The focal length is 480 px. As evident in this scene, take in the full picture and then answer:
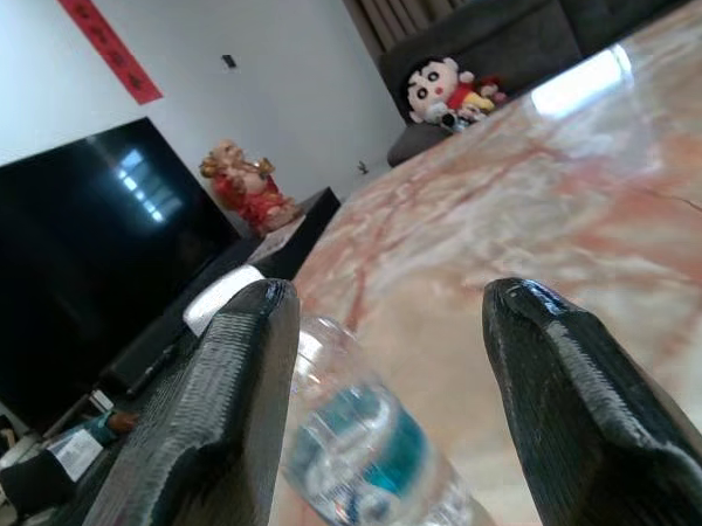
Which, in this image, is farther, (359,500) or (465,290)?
(465,290)

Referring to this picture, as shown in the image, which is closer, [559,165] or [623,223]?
[623,223]

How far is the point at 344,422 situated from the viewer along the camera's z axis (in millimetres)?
159

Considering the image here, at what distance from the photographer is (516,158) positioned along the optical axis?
1.700ft

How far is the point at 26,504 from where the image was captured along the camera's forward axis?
34.86 inches

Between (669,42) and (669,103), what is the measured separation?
0.207m

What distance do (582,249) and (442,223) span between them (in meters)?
0.191

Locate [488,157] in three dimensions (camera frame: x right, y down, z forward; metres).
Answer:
(0.169, -0.130, 0.581)

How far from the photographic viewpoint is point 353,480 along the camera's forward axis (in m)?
0.157

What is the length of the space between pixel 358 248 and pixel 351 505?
0.435 metres

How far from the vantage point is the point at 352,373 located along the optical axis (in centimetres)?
16.5

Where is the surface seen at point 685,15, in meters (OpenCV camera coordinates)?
(0.430, -0.318, 0.600)

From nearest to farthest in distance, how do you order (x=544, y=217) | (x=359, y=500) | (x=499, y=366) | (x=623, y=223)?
(x=499, y=366) → (x=359, y=500) → (x=623, y=223) → (x=544, y=217)

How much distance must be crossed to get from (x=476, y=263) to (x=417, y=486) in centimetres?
23.5

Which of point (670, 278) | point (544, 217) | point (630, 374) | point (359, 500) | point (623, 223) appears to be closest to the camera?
point (630, 374)

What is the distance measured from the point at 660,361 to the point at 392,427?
0.128m

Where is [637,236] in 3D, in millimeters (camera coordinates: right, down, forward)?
(174, -16, 284)

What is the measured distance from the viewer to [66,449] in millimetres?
910

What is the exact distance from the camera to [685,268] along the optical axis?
0.788ft

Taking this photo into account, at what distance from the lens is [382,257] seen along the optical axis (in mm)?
510

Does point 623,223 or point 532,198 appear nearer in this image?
point 623,223

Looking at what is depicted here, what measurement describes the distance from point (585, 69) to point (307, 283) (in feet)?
1.598

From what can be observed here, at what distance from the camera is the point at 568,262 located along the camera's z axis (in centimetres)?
30.2
